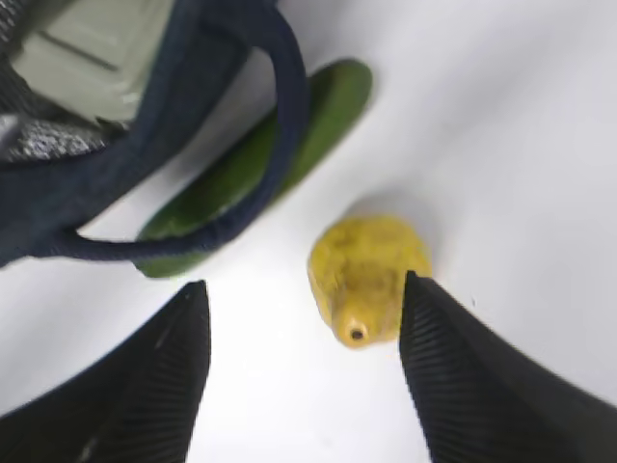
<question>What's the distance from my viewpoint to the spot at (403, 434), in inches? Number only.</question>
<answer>11.4</answer>
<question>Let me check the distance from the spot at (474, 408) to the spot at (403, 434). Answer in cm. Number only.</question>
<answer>23.8</answer>
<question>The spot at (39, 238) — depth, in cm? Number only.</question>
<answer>17.8</answer>
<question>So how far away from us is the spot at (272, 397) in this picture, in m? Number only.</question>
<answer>0.295</answer>
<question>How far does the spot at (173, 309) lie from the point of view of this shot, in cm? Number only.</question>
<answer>10.0</answer>
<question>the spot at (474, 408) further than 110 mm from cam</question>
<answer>nope</answer>
